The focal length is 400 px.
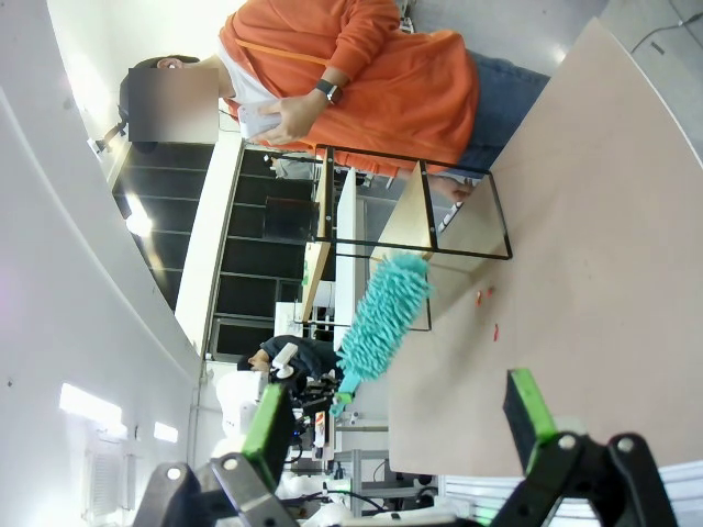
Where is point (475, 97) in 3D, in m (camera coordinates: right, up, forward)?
(0.287, 0.406, 0.831)

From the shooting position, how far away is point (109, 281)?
2.539 meters

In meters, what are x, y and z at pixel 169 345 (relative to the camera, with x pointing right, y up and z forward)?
(-2.058, -0.838, 4.088)

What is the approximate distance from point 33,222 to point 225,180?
4.742 meters

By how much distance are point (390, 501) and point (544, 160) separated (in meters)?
2.287

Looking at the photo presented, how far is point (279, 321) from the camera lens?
5.529m

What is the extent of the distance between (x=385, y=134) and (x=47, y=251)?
76.46 inches

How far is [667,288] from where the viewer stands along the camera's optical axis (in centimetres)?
33.5

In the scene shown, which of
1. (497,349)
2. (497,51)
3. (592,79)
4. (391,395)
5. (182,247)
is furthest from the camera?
(182,247)

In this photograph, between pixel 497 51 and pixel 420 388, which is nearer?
pixel 420 388

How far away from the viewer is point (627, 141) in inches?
15.60

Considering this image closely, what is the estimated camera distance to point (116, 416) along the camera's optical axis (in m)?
2.639

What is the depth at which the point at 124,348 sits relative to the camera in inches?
113.17

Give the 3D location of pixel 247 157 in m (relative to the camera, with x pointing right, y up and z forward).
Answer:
(-1.767, 1.923, 6.351)

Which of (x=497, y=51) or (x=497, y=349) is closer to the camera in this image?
(x=497, y=349)

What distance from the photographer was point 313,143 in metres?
0.923

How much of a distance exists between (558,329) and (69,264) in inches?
97.24

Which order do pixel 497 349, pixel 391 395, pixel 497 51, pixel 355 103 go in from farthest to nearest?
1. pixel 497 51
2. pixel 391 395
3. pixel 355 103
4. pixel 497 349

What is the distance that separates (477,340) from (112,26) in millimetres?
5411

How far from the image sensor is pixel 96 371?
235.5cm

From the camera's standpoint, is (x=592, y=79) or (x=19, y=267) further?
(x=19, y=267)

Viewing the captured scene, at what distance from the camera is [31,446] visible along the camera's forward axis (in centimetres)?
146.4

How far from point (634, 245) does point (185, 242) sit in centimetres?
613.6
